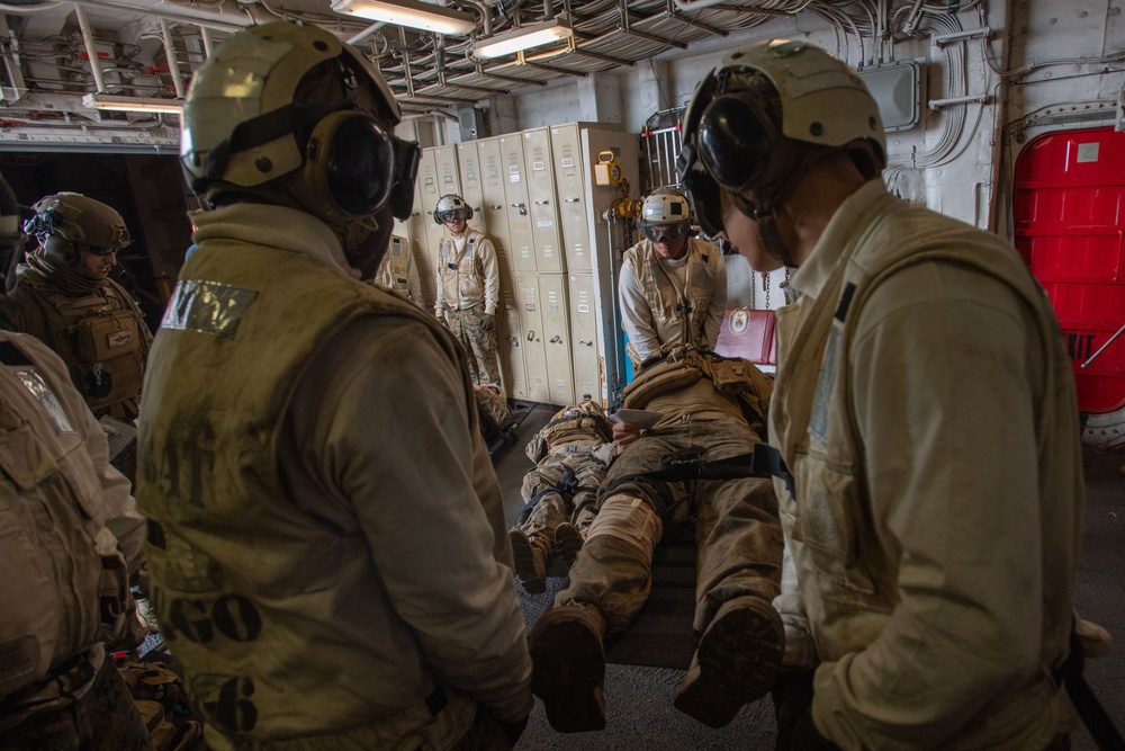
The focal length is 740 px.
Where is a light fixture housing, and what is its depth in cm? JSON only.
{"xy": [523, 38], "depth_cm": 332.4}
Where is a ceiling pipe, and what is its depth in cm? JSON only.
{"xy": [171, 57], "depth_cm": 400.8}
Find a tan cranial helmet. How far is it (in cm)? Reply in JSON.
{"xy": [297, 124], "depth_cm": 96.7}
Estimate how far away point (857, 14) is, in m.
3.684
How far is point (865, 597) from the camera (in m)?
0.938
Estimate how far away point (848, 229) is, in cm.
95.9
